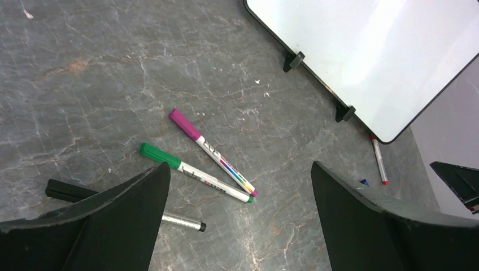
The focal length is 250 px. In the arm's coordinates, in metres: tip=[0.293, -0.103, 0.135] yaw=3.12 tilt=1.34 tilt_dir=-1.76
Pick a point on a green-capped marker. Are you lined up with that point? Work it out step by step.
Green-capped marker: pixel (148, 151)
Going straight down, the gripper lands at: (170, 196)
Gap right in the image ≈ -0.029 m
Gap up in the image ≈ 0.039 m
Image right, in the arm's axes = (cos(yaw), sin(yaw)) = (cos(3.12), sin(3.12)) = (-1.000, 0.022)
Image up, in the arm's axes = (-sin(yaw), cos(yaw)) = (-0.022, -1.000)
Move = gap right * image right + gap up * image up = -0.029 * (-1.000, 0.022) + 0.039 * (-0.022, -1.000) = (0.028, -0.040) m
Target = tip + move = (0.293, -0.103) + (0.028, -0.040) = (0.321, -0.143) m
Length of the move = sqrt(0.028^2 + (-0.040)^2) = 0.049 m
Lined up (within 0.02 m)? 0.049 >= 0.02, so no
